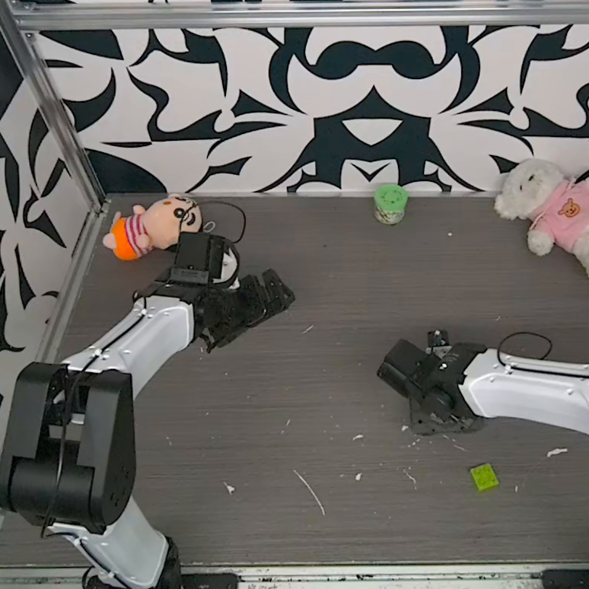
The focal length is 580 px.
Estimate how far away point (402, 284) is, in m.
1.099
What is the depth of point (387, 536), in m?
0.814
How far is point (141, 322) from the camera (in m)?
0.596
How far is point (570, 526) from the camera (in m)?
0.820
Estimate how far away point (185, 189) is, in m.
1.262
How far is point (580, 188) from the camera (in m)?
1.123
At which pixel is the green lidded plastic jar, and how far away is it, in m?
(390, 198), 1.155 m
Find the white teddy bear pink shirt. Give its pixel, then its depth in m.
(573, 216), 1.087 m
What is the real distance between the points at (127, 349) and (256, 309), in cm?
29.8
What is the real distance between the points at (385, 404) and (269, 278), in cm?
28.0
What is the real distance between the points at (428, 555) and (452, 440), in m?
0.167
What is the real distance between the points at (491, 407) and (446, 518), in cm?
30.3
